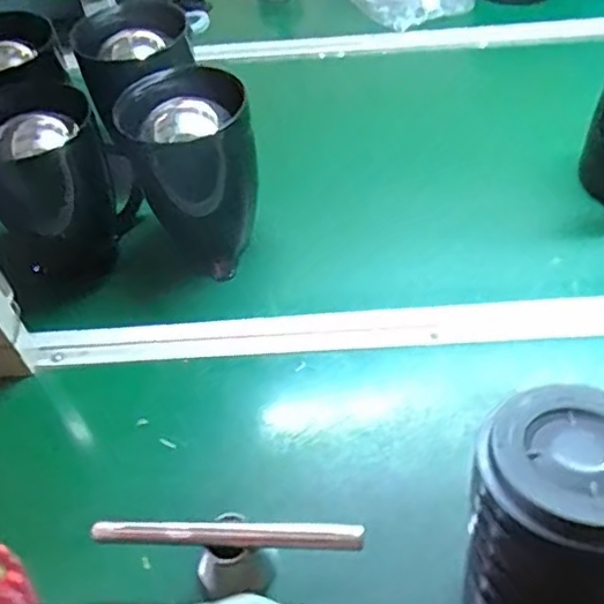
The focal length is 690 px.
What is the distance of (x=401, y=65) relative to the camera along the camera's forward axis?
39.80 inches

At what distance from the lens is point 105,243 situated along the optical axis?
0.805 meters

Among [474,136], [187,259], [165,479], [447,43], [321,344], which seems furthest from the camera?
[447,43]

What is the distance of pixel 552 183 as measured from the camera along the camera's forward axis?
821 mm

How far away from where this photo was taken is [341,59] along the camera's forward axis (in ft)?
3.356

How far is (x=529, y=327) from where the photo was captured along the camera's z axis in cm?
68.5

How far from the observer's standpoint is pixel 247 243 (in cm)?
77.8

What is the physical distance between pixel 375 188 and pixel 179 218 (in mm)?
246

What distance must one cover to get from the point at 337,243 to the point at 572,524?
18.29 inches

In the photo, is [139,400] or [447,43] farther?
[447,43]

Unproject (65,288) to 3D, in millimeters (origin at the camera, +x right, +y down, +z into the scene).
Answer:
(-268, -16, 792)

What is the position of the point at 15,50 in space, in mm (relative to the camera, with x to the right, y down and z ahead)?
(-325, -286, 785)

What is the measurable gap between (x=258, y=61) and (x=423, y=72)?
0.241 m

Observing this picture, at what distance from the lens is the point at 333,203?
83.1 centimetres

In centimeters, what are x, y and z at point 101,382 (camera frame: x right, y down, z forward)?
(-19.8, 7.9, 69.2)

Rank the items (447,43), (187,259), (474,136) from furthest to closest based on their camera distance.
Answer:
1. (447,43)
2. (474,136)
3. (187,259)

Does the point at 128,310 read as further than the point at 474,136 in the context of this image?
No

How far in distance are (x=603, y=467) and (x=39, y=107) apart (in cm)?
62.5

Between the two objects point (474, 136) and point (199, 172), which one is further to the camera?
point (474, 136)

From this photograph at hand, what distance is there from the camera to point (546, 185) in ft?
2.692

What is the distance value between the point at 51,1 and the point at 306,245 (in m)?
0.578

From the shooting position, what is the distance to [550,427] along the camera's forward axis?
17.12 inches

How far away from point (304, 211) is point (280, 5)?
0.560 metres
